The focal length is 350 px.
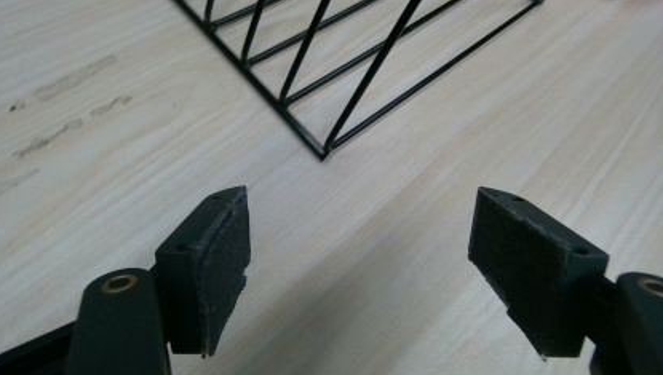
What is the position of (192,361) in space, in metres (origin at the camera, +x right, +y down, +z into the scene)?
(-0.048, 0.060, 0.118)

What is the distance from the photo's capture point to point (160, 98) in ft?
0.541

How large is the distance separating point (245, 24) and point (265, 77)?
0.039m

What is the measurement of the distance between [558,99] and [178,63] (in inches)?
8.18

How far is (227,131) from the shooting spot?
162mm

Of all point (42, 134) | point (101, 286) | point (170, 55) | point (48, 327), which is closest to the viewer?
point (101, 286)

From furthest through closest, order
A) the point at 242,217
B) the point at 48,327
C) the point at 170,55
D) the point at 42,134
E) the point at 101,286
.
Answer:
the point at 170,55
the point at 42,134
the point at 48,327
the point at 242,217
the point at 101,286

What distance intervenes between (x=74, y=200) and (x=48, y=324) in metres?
0.048

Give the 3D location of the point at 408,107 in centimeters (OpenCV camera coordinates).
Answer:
(4.0, -4.2, 18.1)

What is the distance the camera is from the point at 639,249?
0.161m

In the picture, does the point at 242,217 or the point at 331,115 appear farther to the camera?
the point at 331,115

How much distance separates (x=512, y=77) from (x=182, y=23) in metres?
0.187

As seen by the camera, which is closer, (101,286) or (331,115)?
(101,286)

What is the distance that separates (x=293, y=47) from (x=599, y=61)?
0.616 ft

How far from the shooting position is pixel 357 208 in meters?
0.154

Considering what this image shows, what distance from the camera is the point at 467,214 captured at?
159 millimetres

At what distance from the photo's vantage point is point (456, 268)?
0.148m

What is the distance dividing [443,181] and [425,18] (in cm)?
10.9

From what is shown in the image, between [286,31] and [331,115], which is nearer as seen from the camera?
[331,115]

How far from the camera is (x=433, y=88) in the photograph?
0.188m

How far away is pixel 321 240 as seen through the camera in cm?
14.6

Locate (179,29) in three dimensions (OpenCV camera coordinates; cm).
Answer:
(-8.1, -8.5, 18.4)

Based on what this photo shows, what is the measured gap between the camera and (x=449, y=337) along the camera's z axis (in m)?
0.136
